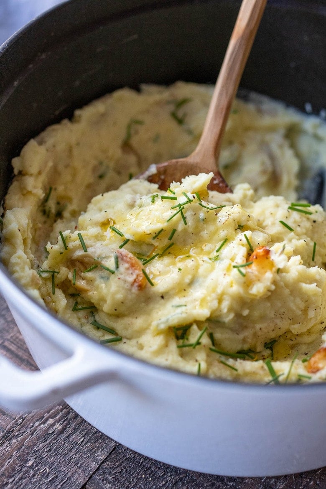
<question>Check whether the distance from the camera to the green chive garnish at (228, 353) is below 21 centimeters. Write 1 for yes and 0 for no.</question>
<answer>0</answer>
